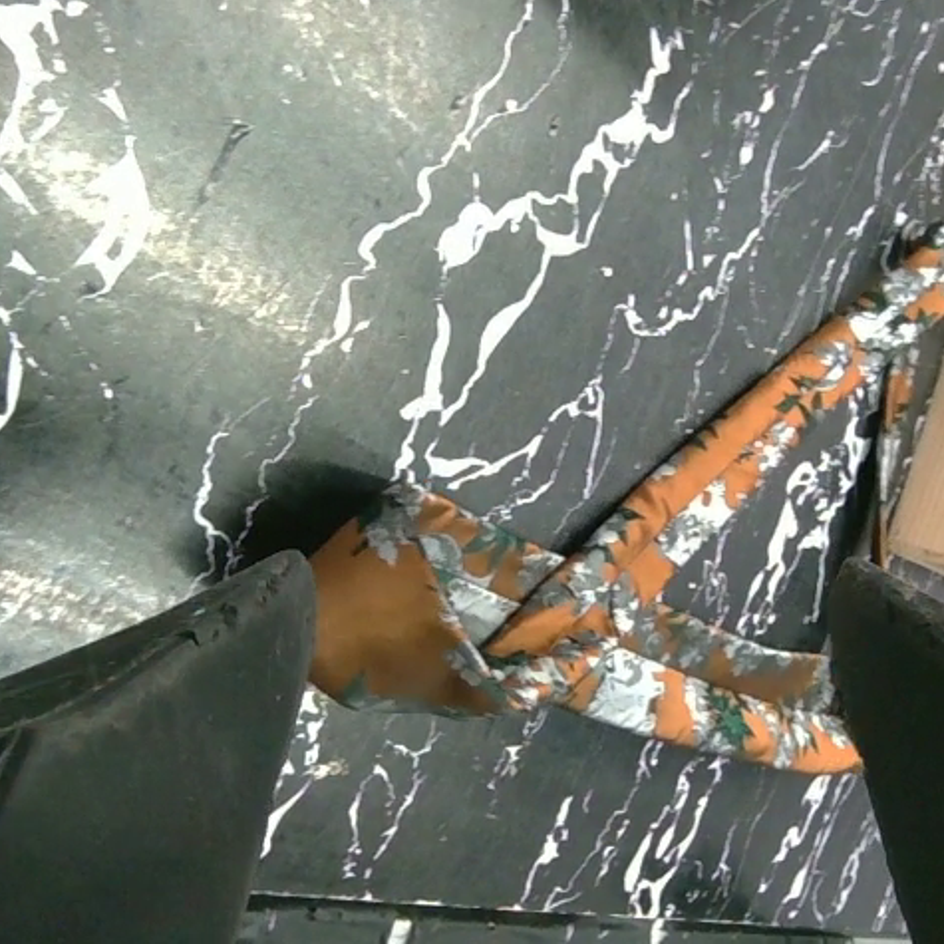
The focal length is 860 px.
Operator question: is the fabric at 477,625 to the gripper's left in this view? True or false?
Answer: true
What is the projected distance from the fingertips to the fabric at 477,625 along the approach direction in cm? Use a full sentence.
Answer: Ignoring sideways offset, the fabric at 477,625 is ahead of the fingertips along the gripper's pointing direction by 3 cm.
